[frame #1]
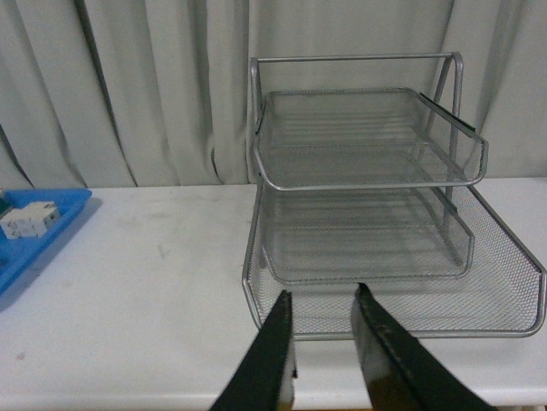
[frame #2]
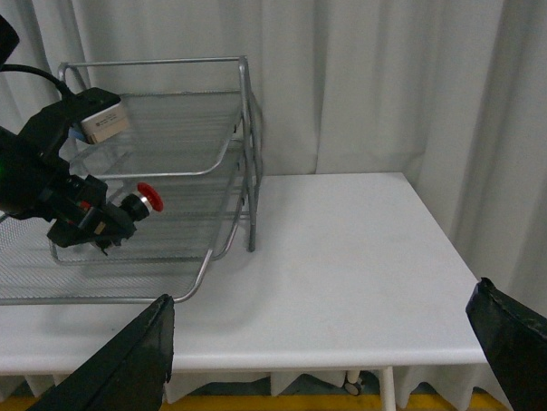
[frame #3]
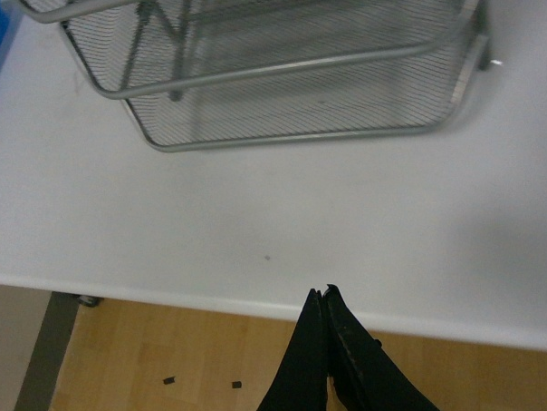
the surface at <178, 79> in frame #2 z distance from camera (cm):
63.3
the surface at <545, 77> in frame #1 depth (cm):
61.0
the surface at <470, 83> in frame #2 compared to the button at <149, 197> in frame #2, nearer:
button at <149, 197> in frame #2
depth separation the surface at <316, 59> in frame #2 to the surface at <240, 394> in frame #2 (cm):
36.0
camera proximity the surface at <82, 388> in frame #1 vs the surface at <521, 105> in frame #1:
surface at <82, 388> in frame #1
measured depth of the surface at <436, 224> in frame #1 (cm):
56.3
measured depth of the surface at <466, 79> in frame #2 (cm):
61.8
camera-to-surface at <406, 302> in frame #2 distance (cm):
45.9
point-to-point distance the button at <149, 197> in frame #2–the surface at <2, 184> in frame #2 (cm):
15.8
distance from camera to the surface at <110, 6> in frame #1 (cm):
57.3
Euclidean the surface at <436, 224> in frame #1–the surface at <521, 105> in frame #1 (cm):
29.3
